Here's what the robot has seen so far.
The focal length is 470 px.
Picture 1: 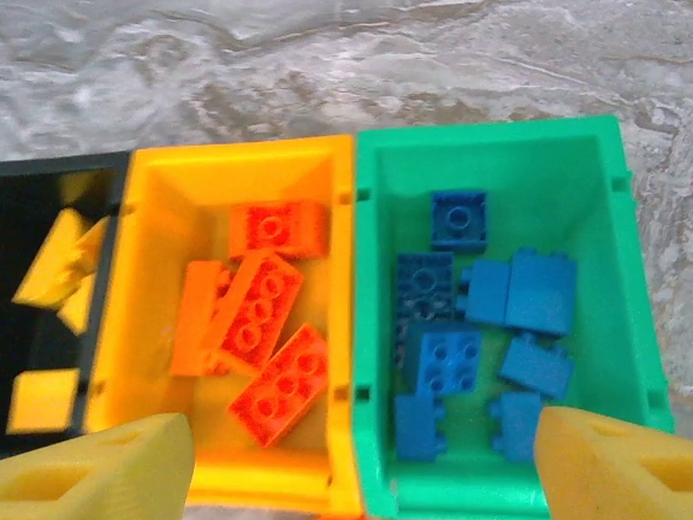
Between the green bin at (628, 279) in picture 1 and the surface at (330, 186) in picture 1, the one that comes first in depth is the green bin at (628, 279) in picture 1.
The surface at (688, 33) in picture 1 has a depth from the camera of 293 mm.
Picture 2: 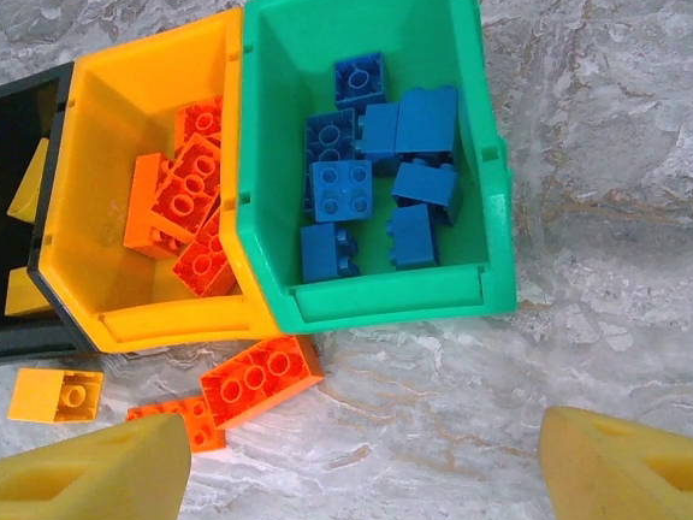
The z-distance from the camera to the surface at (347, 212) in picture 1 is 219 mm.
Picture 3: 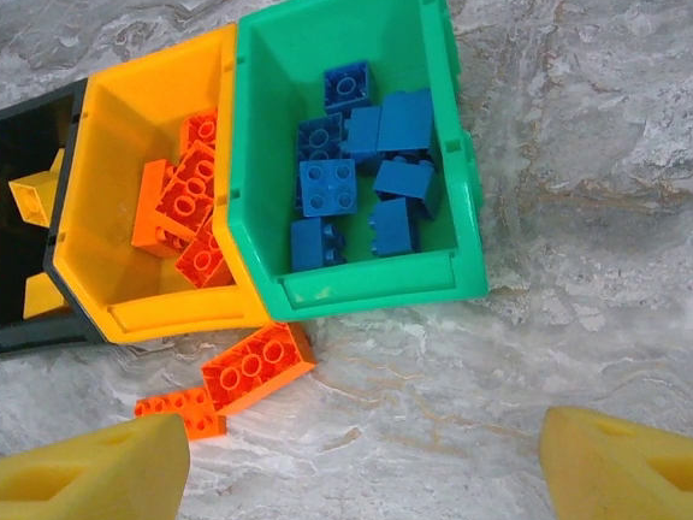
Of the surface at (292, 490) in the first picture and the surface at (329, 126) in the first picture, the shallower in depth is the surface at (292, 490) in the first picture.
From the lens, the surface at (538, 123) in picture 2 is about 268 mm away.
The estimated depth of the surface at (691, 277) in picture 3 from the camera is 225 mm.
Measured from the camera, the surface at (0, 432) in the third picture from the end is 295 mm away.
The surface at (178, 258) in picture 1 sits 274 mm from the camera.
